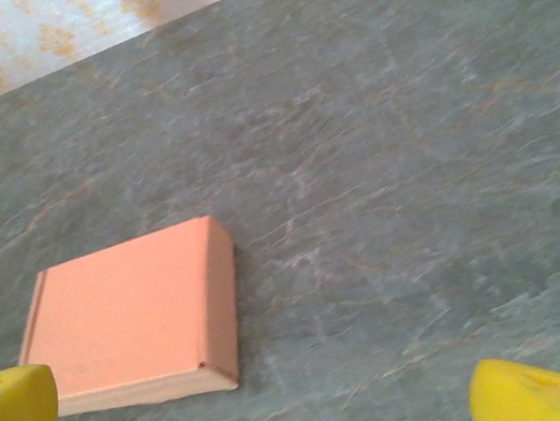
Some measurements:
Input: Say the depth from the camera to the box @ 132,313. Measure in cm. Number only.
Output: 26.3
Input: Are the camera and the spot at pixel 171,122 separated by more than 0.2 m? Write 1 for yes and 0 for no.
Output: 1
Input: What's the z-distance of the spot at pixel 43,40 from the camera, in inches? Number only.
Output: 22.1
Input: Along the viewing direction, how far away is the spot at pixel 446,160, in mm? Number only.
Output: 285
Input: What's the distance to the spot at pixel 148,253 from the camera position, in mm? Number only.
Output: 283
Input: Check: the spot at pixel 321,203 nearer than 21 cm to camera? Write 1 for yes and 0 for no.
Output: 0
